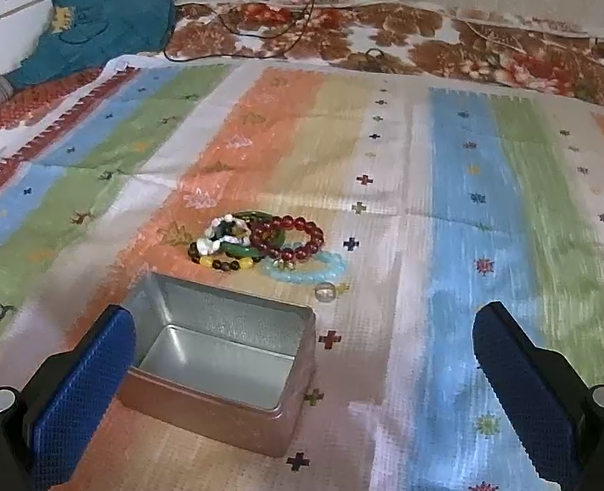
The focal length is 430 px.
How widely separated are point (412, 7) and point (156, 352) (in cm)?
96.8

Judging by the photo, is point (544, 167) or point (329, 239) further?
point (544, 167)

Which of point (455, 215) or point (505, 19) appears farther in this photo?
point (505, 19)

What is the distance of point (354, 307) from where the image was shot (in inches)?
14.99

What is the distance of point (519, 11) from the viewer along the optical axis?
853 mm

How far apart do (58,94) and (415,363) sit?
0.876m

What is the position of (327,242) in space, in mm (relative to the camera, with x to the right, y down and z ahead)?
(27, -3, 445)

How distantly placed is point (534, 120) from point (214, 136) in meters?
0.541

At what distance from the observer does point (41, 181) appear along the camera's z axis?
0.540m

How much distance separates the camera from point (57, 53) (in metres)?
0.842

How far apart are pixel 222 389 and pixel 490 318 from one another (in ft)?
0.854

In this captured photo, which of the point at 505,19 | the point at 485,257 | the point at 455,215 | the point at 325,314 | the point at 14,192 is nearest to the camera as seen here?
the point at 325,314

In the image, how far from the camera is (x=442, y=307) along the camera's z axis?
375mm

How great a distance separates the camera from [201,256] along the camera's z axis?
0.434 metres

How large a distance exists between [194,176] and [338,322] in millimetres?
284

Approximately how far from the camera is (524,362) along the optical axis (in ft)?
0.278

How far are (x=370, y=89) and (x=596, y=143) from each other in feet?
1.371

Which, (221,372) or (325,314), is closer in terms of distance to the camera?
(221,372)

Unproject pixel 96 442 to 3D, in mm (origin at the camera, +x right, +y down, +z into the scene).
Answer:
(-156, 155, 276)

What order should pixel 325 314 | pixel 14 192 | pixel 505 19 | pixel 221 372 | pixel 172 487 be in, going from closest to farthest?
pixel 172 487 < pixel 221 372 < pixel 325 314 < pixel 14 192 < pixel 505 19

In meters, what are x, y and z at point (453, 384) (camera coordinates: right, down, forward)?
(0.120, 0.115, 0.317)

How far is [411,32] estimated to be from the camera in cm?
87.4

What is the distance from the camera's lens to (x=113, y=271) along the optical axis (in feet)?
1.351
